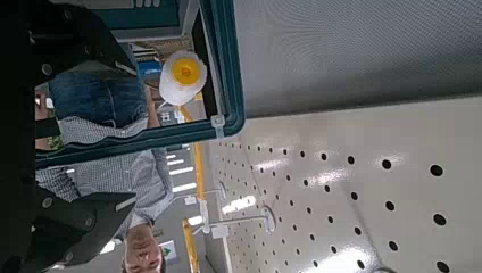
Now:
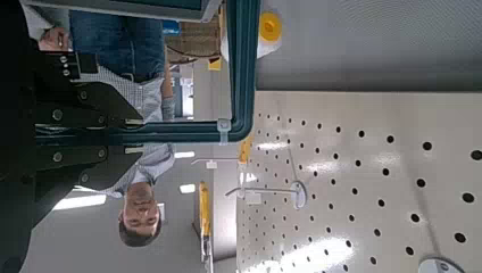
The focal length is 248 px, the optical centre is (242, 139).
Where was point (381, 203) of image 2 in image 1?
[330, 219]
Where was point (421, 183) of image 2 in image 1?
[354, 196]
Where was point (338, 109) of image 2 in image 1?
[281, 133]
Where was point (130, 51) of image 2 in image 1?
[108, 99]
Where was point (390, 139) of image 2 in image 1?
[324, 156]
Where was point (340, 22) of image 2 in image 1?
[273, 50]
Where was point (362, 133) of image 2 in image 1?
[302, 153]
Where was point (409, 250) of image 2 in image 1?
[360, 264]
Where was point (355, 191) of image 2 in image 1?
[309, 210]
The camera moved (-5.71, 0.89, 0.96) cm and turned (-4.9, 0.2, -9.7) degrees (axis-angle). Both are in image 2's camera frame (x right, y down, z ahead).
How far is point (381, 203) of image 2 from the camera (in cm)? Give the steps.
In image 1: (330, 219)
Lens distortion: small
Corrected for the turn = (330, 219) rotated by (4.9, -0.2, 9.7) degrees = (314, 209)
Disparity in x = 314 - 381 = -67 px
Pixels from centre = 314 - 242 = 72 px
Depth = (focal length * move right - pixels from centre * move ahead) / disparity = (248 * (-5.71) - 72 * 0.96) / (-67) = (-1416.08 - 69.12) / (-67) = -1485.2 / (-67) = 22.2 cm
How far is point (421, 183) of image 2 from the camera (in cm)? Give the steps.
In image 1: (354, 196)
Lens distortion: small
Corrected for the turn = (354, 196) rotated by (4.9, -0.2, 9.7) degrees = (342, 192)
Disparity in x = 342 - 421 = -79 px
Pixels from centre = 342 - 242 = 100 px
Depth = (focal length * move right - pixels from centre * move ahead) / disparity = (248 * (-5.71) - 100 * 0.96) / (-79) = (-1416.08 - 96) / (-79) = -1512.08 / (-79) = 19.1 cm
